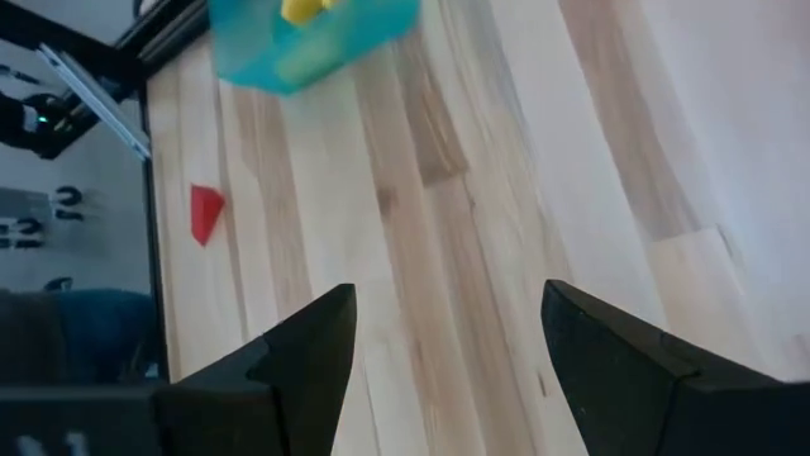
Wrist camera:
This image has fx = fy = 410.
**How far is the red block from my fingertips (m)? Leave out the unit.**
0.397

